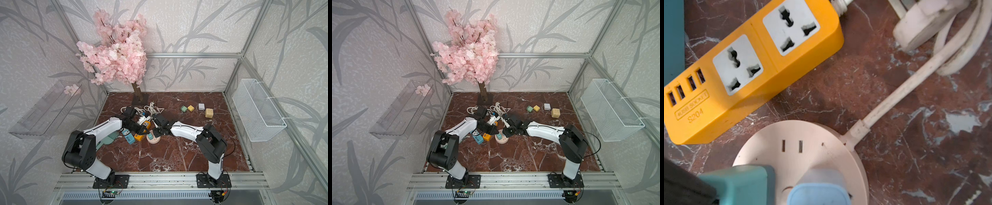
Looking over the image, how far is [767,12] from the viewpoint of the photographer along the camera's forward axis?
0.150 m

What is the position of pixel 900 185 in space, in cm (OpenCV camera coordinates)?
(5.3, 5.7, 14.7)

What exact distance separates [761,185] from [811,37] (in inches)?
3.82

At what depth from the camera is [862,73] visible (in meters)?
0.162

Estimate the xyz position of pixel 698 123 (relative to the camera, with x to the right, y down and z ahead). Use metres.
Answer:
(-0.101, 0.016, 0.148)

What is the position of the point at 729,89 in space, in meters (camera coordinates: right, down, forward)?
(-0.076, -0.009, 0.148)

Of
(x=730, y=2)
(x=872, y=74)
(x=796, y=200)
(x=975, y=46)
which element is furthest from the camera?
(x=730, y=2)

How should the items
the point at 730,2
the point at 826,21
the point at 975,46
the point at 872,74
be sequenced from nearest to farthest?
the point at 975,46
the point at 826,21
the point at 872,74
the point at 730,2

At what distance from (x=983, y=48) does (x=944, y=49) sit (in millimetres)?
45

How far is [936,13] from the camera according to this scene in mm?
123

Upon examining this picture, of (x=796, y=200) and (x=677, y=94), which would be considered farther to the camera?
(x=677, y=94)

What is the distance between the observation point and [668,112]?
0.506 feet

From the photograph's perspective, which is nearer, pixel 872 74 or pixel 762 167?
pixel 762 167

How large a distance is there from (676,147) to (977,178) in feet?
0.839

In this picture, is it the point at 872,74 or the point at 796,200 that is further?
the point at 872,74

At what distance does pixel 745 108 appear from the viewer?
0.522 feet

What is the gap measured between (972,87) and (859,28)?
9.3 centimetres

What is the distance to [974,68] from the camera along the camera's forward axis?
0.150 meters

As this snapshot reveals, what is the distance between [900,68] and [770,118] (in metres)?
0.113

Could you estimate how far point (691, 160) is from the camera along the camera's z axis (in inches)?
7.06

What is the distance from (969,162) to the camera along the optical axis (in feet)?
0.466

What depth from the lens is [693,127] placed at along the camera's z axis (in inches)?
5.84

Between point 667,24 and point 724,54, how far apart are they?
0.084 m
